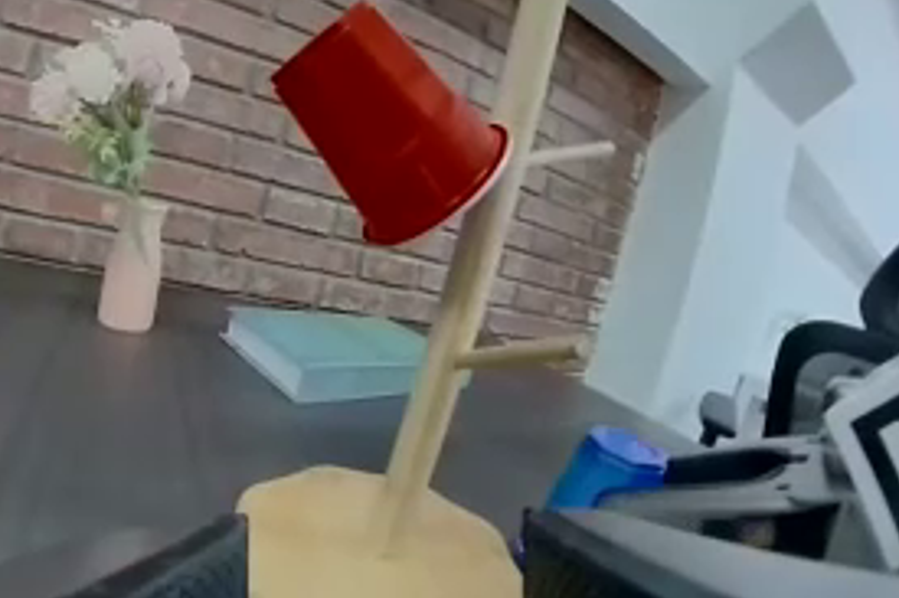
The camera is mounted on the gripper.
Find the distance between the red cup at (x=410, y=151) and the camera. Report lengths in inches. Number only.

6.6

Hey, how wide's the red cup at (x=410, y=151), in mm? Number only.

50

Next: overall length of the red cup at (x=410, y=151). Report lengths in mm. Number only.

79

